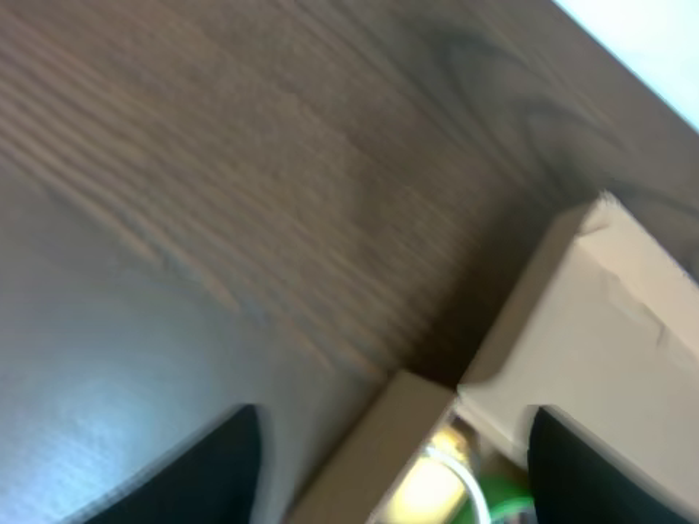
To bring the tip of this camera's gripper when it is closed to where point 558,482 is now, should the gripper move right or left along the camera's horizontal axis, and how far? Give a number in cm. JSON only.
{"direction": "right", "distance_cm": 2.4}

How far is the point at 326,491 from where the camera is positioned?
0.975 ft

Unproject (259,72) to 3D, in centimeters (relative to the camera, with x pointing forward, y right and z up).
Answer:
(32.9, -6.0, 13.0)

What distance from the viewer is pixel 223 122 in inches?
12.69

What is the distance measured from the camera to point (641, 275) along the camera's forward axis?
0.926 feet

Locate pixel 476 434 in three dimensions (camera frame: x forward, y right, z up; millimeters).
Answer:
(342, 95, -128)

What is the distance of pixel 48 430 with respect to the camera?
0.959 ft

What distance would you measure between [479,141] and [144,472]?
1.065 feet

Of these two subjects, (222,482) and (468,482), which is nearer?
(222,482)

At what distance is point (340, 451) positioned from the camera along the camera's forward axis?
1.055 feet

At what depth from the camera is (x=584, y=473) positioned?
0.063 m

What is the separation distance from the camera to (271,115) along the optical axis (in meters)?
0.329

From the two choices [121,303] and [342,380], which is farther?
[342,380]

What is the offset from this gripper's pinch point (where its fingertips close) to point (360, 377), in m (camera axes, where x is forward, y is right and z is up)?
(0.237, 0.001, -0.047)

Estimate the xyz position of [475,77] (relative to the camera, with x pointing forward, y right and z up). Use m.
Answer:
(0.364, 0.099, 0.145)

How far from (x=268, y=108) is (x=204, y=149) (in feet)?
0.169

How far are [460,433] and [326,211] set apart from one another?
0.187m

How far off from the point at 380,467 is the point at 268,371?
10.1 cm

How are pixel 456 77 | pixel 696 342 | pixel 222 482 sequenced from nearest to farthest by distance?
pixel 222 482, pixel 696 342, pixel 456 77

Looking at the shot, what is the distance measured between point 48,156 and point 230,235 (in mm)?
115

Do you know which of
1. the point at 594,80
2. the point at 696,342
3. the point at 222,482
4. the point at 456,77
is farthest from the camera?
the point at 594,80

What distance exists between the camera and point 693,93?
1.257 ft

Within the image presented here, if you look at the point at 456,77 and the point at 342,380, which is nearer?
the point at 342,380

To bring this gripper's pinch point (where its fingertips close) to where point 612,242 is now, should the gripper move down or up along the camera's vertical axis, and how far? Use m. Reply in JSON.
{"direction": "up", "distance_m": 0.046}

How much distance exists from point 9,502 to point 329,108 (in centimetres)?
31.1

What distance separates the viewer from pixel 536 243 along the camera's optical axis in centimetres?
36.7

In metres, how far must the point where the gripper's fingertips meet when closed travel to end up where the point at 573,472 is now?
0.039
